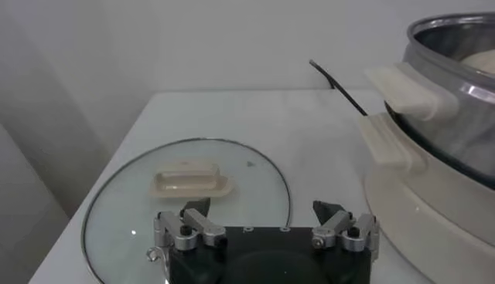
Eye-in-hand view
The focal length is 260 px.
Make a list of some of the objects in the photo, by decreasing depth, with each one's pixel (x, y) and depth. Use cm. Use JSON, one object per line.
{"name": "glass pot lid", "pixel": [117, 233], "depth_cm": 31.3}
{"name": "metal steamer pot", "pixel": [437, 48], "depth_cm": 29.6}
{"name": "beige electric pot", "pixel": [430, 187], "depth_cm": 22.8}

